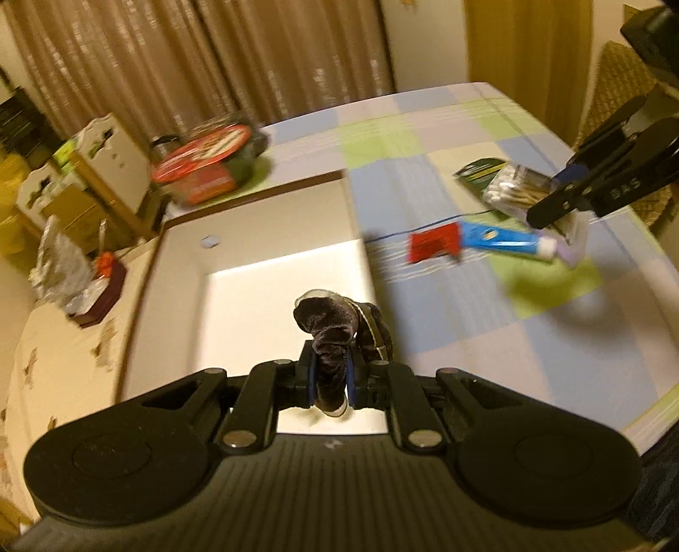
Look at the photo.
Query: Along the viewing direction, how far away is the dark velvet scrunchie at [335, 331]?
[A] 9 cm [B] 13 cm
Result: [B]
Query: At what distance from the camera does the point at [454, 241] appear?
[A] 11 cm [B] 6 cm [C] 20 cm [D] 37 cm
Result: [D]
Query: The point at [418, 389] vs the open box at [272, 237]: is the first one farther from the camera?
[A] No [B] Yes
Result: [A]
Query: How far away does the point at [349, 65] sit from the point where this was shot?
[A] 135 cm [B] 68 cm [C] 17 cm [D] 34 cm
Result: [A]
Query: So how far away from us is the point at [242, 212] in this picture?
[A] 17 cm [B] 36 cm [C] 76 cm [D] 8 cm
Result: [B]
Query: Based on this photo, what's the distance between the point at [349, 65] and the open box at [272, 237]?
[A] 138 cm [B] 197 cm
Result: [A]
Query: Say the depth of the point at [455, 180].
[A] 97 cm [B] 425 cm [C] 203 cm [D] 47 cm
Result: [D]
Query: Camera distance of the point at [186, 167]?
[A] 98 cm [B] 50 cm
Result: [B]
